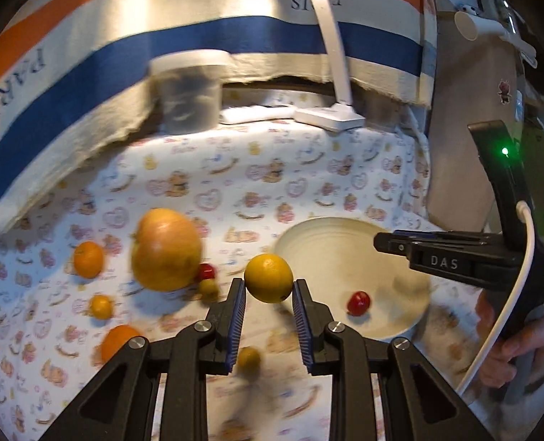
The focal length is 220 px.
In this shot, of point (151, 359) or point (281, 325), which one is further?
point (281, 325)

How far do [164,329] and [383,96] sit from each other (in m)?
0.491

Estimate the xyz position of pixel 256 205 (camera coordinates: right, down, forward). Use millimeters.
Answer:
(-22, -22, 322)

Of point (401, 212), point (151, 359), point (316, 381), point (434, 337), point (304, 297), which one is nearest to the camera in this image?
point (151, 359)

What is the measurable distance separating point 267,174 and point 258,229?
0.081 m

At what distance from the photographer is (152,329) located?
17.6 centimetres

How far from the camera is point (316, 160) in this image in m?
0.322

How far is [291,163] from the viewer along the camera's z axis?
307 millimetres

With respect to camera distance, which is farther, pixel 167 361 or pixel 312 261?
pixel 312 261

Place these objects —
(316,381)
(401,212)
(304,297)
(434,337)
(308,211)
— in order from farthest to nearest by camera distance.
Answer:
1. (401,212)
2. (308,211)
3. (434,337)
4. (316,381)
5. (304,297)

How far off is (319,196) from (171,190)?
0.230 m

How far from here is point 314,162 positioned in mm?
322

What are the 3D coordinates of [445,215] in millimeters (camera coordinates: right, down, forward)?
(387, -14, 380)

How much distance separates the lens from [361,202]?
1.287 ft

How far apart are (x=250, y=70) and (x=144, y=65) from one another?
15.1 cm

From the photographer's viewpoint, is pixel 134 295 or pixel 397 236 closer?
pixel 397 236

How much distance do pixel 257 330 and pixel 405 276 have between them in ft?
0.637

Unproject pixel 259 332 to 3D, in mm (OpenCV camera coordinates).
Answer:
(-11, 106, 188)

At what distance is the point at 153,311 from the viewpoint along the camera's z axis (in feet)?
0.639

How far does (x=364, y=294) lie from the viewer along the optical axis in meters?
0.199

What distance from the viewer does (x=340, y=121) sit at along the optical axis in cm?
28.4

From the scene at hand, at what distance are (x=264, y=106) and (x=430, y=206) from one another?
41.9cm

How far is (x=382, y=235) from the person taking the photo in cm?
19.4
